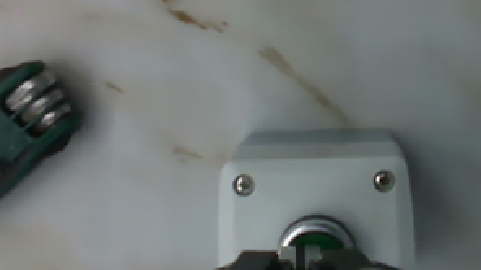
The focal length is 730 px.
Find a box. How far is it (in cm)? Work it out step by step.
Pixel: (312, 189)
Edge pixels: (218, 199), (411, 199)
Apparent size = 411 - 218 = 193 px
True size ~ 6.9 cm
Depth = focal length * true size / apparent size = 730 * 6.9 / 193 = 26.1 cm
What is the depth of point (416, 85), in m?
0.33
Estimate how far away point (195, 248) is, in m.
0.34
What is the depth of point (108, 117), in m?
0.34
